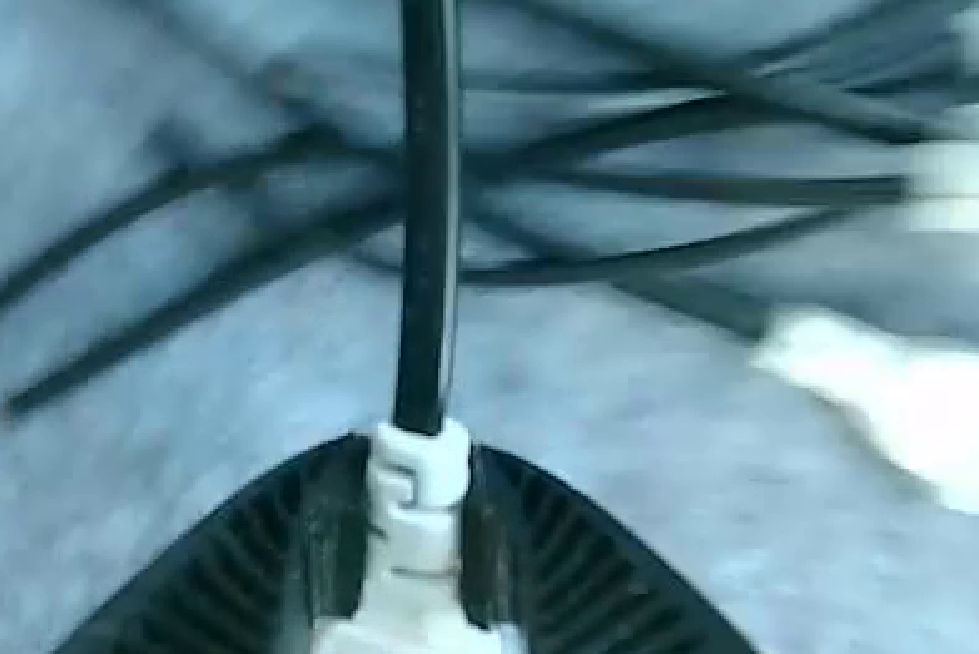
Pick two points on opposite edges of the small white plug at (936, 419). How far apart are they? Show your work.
Actual size ≈ 2.0 cm
Opposite edges: (918, 477), (962, 343)
Apparent size = √((962 - 918)² + (477 - 343)²) = 141 px
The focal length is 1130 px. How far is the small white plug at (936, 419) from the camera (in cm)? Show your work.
Depth = focal length · actual size / apparent size = 1130 · 2.0 / 141 = 16.0 cm
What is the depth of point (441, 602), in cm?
12.3
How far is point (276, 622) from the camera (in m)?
0.098
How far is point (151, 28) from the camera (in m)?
0.135
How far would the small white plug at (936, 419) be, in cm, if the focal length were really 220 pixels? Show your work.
Depth = focal length · actual size / apparent size = 220 · 2.0 / 141 = 3.1 cm
